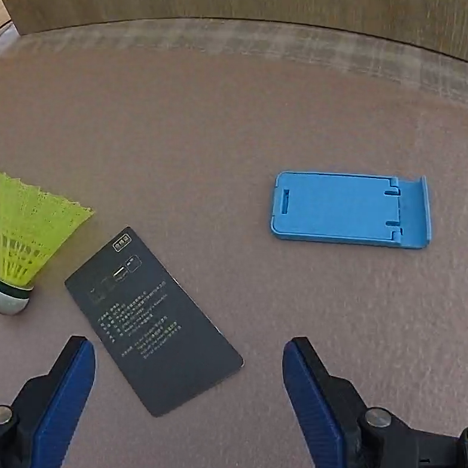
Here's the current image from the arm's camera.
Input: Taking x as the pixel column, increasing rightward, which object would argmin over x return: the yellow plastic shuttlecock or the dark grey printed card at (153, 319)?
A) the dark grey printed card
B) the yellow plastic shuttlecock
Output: B
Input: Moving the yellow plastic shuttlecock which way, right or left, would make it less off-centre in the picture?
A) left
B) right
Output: B
